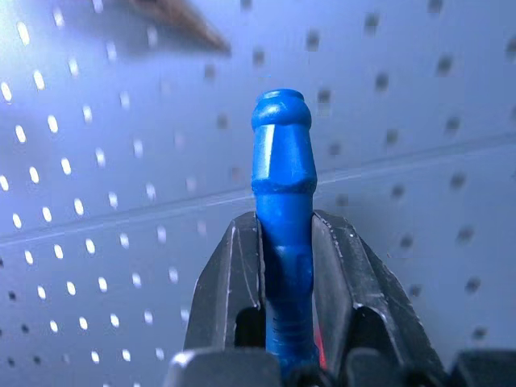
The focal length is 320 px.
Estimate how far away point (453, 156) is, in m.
0.13
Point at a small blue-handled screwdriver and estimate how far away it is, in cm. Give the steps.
Pixel: (281, 210)
Edges: (284, 89), (284, 367)
Size in pixels = 367 - 89 = 278 px
Actual size ≈ 8.1 cm
Depth = focal length · actual size / size in pixels = 320 · 8.1 / 278 = 9.3 cm
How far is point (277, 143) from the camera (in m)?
0.09
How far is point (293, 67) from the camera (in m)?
0.13
